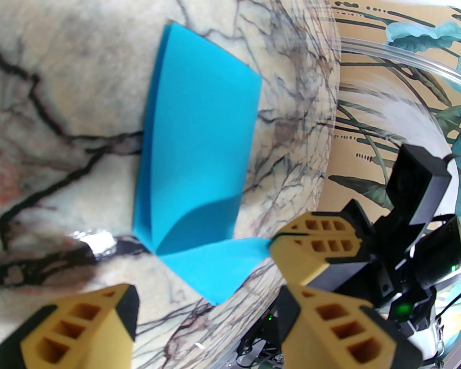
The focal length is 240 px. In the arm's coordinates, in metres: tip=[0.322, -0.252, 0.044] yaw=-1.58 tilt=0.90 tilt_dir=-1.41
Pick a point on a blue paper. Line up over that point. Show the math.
Blue paper: pixel (204, 96)
Where the gripper would land: (137, 253)
Gap right in the image ≈ 0.046 m
Gap up in the image ≈ 0.073 m
Image right, in the arm's axes = (cos(yaw), sin(yaw)) = (cos(-1.58), sin(-1.58)) = (-0.009, -1.000)
Image up, in the arm's axes = (-sin(yaw), cos(yaw)) = (1.000, -0.009)
Move = gap right * image right + gap up * image up = 0.046 * (-0.009, -1.000) + 0.073 * (1.000, -0.009) = (0.073, -0.047) m
Goal = tip + move = (0.322, -0.252) + (0.073, -0.047) = (0.395, -0.299) m
Length of the move = sqrt(0.073^2 + (-0.047)^2) = 0.087 m
Lined up before moving (within 0.02 m)? 0.087 >= 0.02, so no
